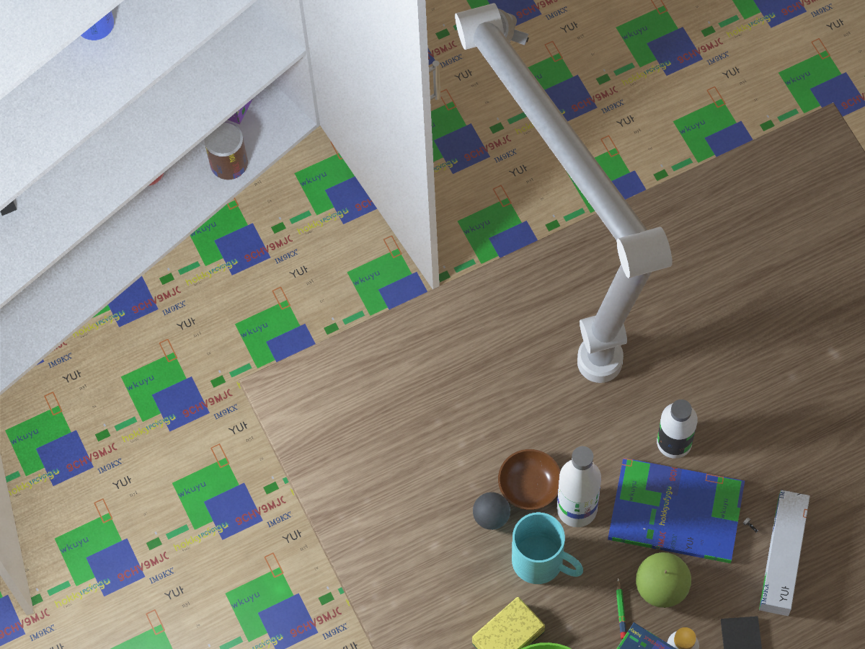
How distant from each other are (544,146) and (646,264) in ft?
5.489

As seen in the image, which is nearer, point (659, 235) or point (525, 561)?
point (659, 235)

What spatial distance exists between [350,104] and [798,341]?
3.531ft

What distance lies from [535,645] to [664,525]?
27.2 cm

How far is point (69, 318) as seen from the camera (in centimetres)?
451.5

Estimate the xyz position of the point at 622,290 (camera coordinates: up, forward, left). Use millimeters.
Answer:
(45, 3164, -253)

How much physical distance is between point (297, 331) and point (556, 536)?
1163mm

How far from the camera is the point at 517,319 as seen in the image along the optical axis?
365.6 centimetres

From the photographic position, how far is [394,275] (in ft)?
14.922

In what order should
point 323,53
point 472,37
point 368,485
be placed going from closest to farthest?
point 472,37
point 368,485
point 323,53

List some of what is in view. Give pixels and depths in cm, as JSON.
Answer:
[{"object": "bottle", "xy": [677, 429], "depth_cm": 346.5}, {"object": "ball", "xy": [491, 510], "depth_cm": 348.1}]

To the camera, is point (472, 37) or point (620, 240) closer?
point (620, 240)

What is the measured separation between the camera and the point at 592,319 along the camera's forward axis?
349.6 centimetres

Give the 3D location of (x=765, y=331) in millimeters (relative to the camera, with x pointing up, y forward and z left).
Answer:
(-10, 3639, -509)

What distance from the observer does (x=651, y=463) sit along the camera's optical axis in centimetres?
354.6

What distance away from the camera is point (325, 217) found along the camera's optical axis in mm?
4599

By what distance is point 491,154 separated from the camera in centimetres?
464.3

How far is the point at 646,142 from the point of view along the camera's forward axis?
464.6 cm
